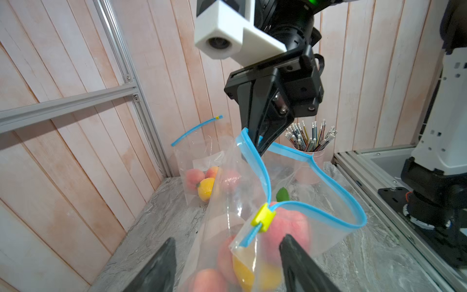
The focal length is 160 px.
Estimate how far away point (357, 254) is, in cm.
34.4
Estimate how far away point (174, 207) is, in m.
0.563
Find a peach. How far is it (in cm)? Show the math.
Position in the image: (193, 174)
Edge pixels: (185, 171), (199, 182)
Size in the image = sqrt((199 - 185)**2 + (182 - 171)**2) = 18 px
Actual size ~ 6.2 cm
Distance = focal length * actual size / size in the image = 160 * 6.2 / 18 = 55.1 cm
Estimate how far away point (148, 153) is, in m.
0.639
